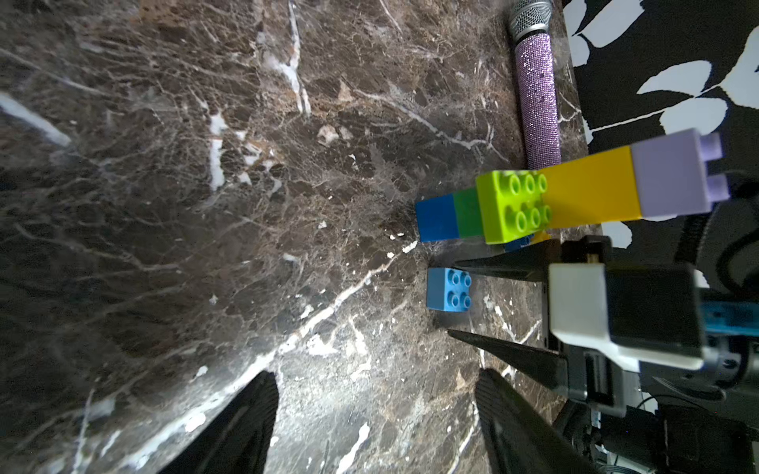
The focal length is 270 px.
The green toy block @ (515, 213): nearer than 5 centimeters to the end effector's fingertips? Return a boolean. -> false
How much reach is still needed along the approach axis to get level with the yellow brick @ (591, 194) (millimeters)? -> 62 millimeters
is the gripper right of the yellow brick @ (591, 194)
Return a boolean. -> false
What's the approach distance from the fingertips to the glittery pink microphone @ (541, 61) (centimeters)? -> 33.4 centimeters
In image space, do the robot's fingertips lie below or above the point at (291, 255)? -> below
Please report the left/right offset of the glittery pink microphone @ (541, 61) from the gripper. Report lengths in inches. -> 8.6 inches right
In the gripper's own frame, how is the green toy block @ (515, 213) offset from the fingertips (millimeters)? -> 68 millimeters right, 38 millimeters up, 54 millimeters forward
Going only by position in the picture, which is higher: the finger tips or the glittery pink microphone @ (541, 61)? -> the glittery pink microphone @ (541, 61)
